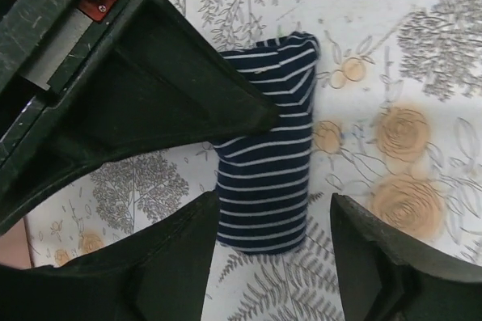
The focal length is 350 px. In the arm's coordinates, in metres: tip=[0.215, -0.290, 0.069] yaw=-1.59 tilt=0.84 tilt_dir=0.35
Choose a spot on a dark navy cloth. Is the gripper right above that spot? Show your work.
Dark navy cloth: at (262, 184)
Spot straight below the gripper: (300, 188)
Error right in the image ≈ -0.017 m
Error up in the image ≈ 0.003 m
Image right, in the arm's axes = (cos(yaw), sin(yaw)) = (cos(-1.59), sin(-1.59)) = (-0.019, -1.000)
Image up, in the arm's axes = (-sin(yaw), cos(yaw)) = (1.000, -0.019)
Move = error right · image right + error up · image up = -0.017 · (-0.019, -1.000) + 0.003 · (1.000, -0.019) = (0.003, 0.017) m
Target = tip + move = (0.215, -0.290) + (0.003, 0.017) = (0.218, -0.273) m
Length of the move = √(0.003² + 0.017²) = 0.017 m
Lined up (within 0.02 m)? 0.017 < 0.02, so yes
